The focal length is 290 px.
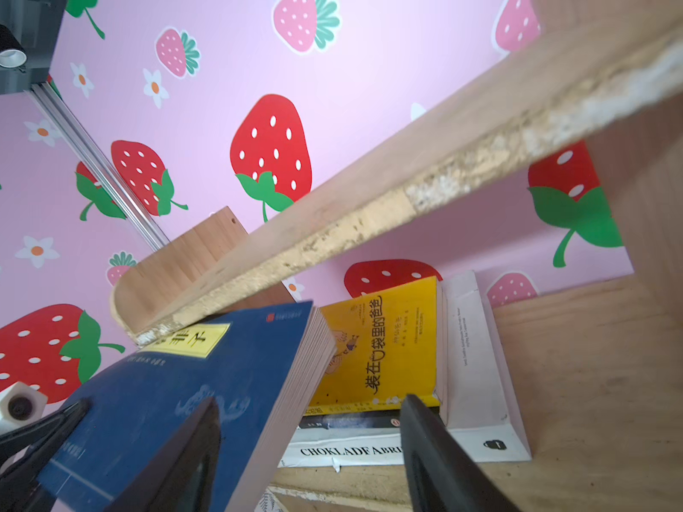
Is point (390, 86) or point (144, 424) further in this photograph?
point (390, 86)

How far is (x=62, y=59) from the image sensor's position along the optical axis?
0.54 m

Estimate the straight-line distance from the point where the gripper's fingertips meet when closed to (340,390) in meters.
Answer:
0.19

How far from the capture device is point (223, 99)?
0.46 meters

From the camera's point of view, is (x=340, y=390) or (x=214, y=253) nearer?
(x=340, y=390)

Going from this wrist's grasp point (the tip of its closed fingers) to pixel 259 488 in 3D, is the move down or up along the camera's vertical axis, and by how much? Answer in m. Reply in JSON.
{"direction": "down", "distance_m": 0.052}

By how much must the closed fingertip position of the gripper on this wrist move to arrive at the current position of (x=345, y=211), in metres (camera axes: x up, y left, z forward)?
(0.068, -0.013, 0.040)

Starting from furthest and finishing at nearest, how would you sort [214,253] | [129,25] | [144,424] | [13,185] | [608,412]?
[13,185], [129,25], [214,253], [608,412], [144,424]

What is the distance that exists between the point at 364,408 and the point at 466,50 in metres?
0.36

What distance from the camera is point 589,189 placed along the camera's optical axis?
360 millimetres

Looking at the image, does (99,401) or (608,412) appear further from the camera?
(608,412)

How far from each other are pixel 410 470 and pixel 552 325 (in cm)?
26.5

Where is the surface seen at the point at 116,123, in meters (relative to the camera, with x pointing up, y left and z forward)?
(0.272, 0.493, 0.571)

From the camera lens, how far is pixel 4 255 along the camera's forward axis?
469 millimetres

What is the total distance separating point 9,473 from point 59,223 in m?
0.60

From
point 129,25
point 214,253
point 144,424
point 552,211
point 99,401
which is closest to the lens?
point 144,424

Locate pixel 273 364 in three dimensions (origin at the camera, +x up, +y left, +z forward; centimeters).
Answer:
(-5.8, 4.0, 16.2)

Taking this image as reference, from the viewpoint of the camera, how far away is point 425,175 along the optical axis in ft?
0.36

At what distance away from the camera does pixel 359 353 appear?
30.1 cm

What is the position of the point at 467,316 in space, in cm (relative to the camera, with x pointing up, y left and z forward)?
(-5.6, -12.2, 30.1)

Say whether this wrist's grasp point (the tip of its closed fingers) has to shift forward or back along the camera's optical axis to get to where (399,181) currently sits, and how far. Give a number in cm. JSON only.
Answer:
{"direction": "forward", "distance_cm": 2.3}

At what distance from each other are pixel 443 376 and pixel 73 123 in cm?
88.0

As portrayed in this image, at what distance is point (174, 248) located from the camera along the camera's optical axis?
321 mm

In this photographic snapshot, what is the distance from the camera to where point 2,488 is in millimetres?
144

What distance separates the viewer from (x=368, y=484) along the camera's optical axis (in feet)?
0.86

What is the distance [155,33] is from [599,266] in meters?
0.73

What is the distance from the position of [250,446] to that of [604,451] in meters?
0.22
